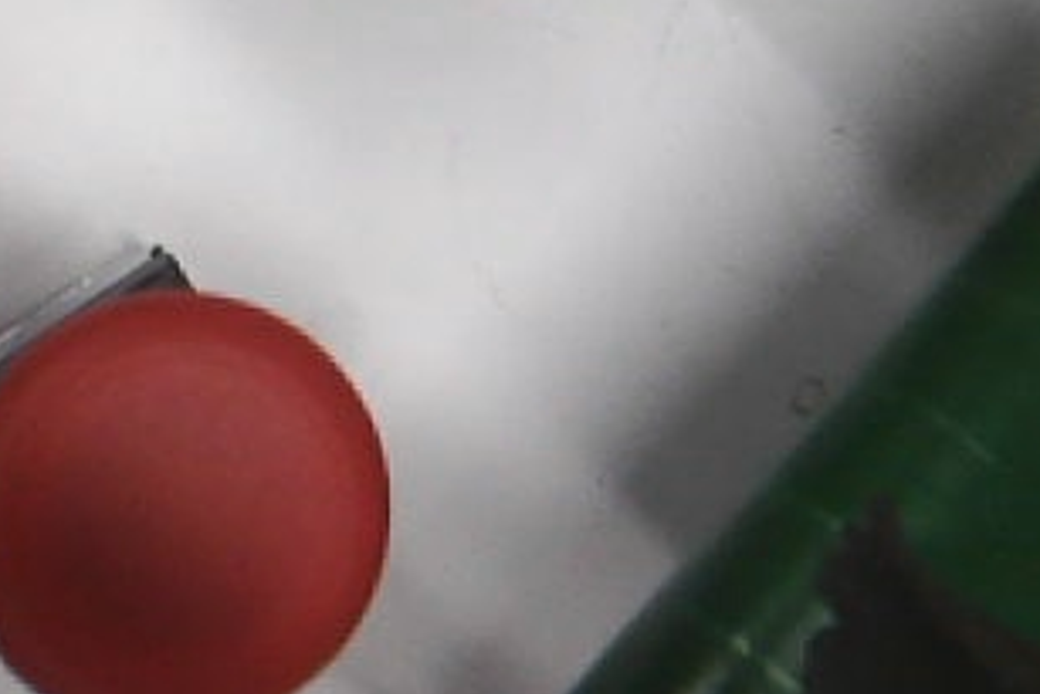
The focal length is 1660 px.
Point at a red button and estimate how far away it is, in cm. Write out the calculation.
Location: (171, 472)
Endpoints: (15, 668), (326, 357)
Apparent size = sqrt((326 - 15)^2 + (668 - 357)^2) = 440 px
Actual size ≈ 3.8 cm
Depth = focal length * actual size / apparent size = 1660 * 3.8 / 440 = 14.3 cm
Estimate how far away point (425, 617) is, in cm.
22.7
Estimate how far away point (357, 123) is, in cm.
22.1
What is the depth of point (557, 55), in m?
0.227
